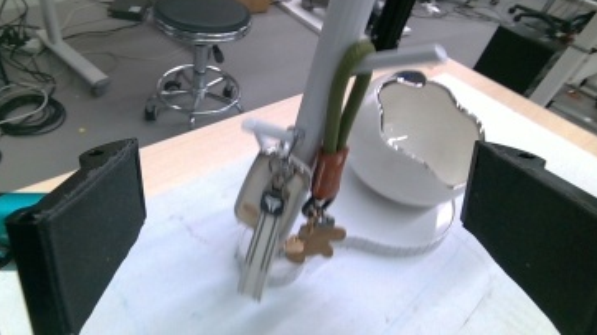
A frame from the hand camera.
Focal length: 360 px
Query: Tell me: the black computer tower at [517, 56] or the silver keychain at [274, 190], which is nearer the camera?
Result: The silver keychain
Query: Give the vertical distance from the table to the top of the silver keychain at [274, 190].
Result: Roughly 15.1 centimetres
